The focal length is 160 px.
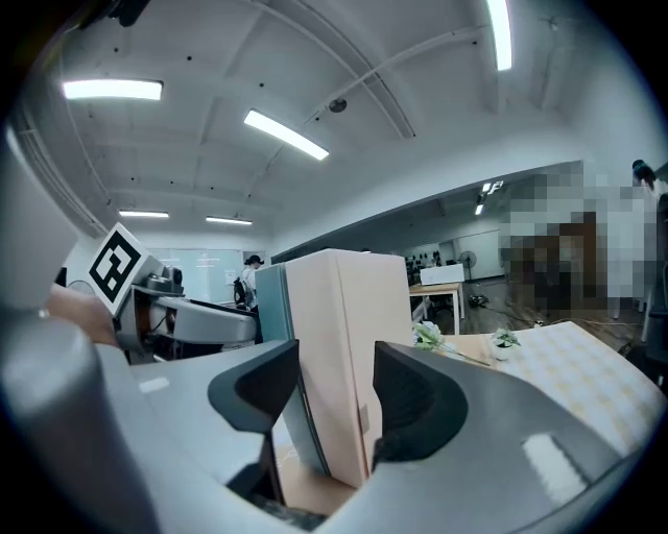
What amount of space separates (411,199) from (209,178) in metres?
4.48

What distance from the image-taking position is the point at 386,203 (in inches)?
106.25

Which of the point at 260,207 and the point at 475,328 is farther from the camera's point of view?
the point at 260,207

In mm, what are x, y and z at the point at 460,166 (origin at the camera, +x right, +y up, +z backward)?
(1885, 1508, -1812)

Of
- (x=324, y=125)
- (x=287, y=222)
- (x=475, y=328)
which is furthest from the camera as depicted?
(x=287, y=222)

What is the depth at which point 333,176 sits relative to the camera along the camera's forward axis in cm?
346.4

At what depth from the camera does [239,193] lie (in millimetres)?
3870

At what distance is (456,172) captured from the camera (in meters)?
1.87

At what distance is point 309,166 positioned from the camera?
326.9cm

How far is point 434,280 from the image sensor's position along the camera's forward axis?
2.08 metres

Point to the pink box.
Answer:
(344, 343)

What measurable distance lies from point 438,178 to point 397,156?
0.90m

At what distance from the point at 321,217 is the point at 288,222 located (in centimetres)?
154.3

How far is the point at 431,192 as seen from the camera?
85.25 inches

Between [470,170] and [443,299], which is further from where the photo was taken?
[443,299]

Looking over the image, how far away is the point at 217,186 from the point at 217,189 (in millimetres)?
158

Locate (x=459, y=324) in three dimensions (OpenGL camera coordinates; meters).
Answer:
(1.974, -0.973, -2.086)

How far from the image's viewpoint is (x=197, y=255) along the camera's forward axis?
12.387 feet
